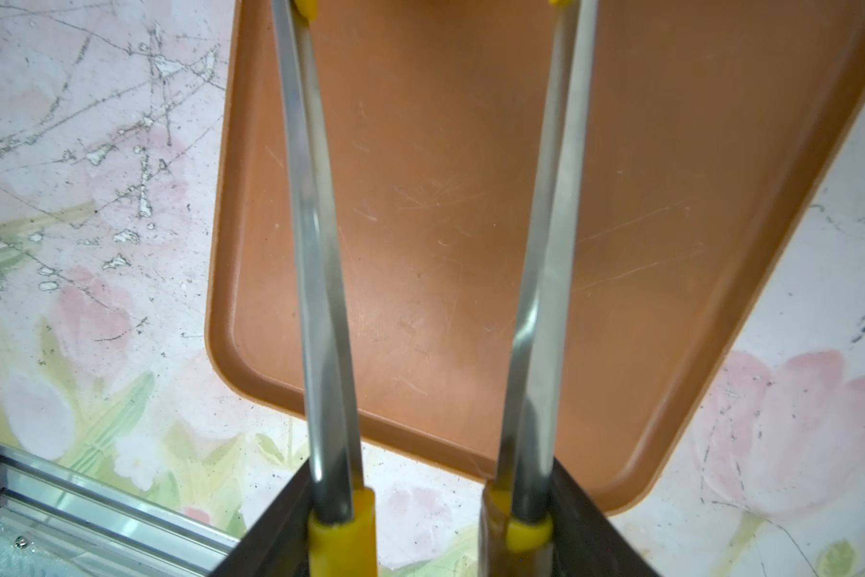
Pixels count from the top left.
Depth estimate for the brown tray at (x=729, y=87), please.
14 cm

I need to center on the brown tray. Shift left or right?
right

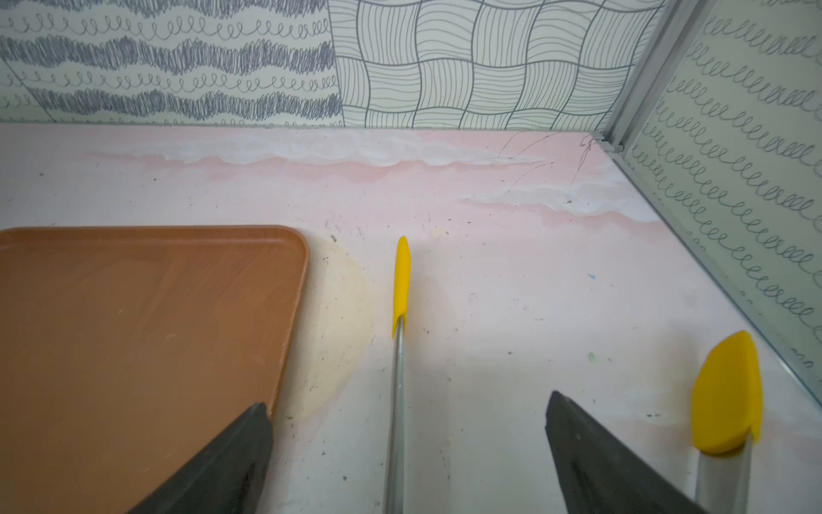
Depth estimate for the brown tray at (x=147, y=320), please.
19 cm

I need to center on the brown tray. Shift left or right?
left

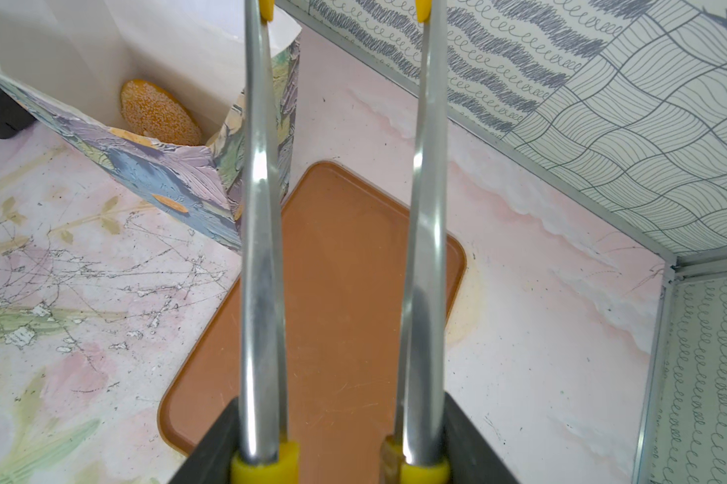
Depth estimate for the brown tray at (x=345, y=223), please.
48 cm

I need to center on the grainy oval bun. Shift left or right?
left

